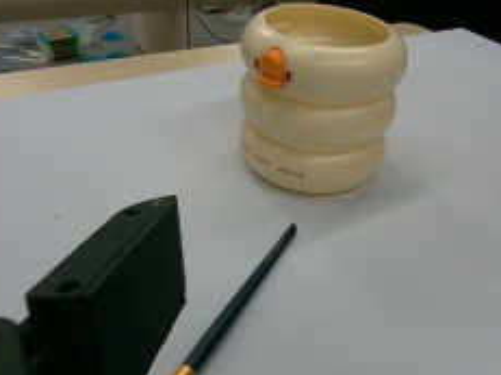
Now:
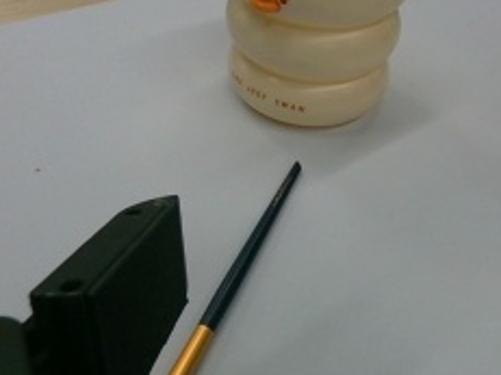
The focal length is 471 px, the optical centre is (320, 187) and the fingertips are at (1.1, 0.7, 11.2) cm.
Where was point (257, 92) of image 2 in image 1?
[261, 159]
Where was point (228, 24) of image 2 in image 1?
[241, 100]
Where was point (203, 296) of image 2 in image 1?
[190, 339]
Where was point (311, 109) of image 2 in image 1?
[310, 176]
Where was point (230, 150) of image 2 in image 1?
[233, 210]
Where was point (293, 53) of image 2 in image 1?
[296, 125]
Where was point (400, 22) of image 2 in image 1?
[395, 102]
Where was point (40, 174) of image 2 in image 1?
[58, 220]
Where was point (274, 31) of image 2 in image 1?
[279, 105]
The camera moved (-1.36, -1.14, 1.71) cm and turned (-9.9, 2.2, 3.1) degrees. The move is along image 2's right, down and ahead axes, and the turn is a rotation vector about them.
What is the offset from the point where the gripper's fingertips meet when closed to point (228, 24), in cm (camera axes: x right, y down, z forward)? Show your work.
In image 1: (241, 100)
Lens distortion: small
Corrected for the turn = (241, 100) rotated by (9.9, -2.2, -3.1) degrees = (211, 16)
Parallax in x = 211 - 228 = -17 px
Pixels from centre = 211 - 320 = -109 px
Depth = (focal length · move right - pixels from centre · move ahead) / parallax = (471 · (-1.36) - (-109) · 1.71) / (-17) = (-640.56 - (-186.39)) / (-17) = -454.17 / (-17) = 26.7 cm
Right of the camera = (x - centre x) · depth / focal length = (228 - 320) · 26.7 / 471 = -5.2 cm
Down from the camera = (y - centre y) · depth / focal length = (24 - 187) · 26.7 / 471 = -9.2 cm
From the fingertips = (right, down, depth) - fingertips = (-5.2, -9.2, 26.7) - (1.1, 0.7, 11.2) = (-6.3, -9.9, 15.5) cm
Between the fingers? no
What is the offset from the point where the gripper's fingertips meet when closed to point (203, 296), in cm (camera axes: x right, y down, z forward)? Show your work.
In image 1: (190, 339)
Lens distortion: small
Corrected for the turn = (190, 339) rotated by (9.9, -2.2, -3.1) degrees = (182, 261)
Parallax in y = 261 - 296 = -35 px
Pixels from centre = 261 - 187 = 74 px
Depth = (focal length · move down - pixels from centre · move ahead) / parallax = (471 · (-1.14) - 74 · 1.71) / (-35) = (-536.94 - 126.54) / (-35) = -663.48 / (-35) = 19.0 cm
Right of the camera = (x - centre x) · depth / focal length = (203 - 320) · 19.0 / 471 = -4.7 cm
Down from the camera = (y - centre y) · depth / focal length = (296 - 187) · 19.0 / 471 = 4.4 cm
From the fingertips = (right, down, depth) - fingertips = (-4.7, 4.4, 19.0) - (1.1, 0.7, 11.2) = (-5.8, 3.7, 7.8) cm
Between the fingers? no
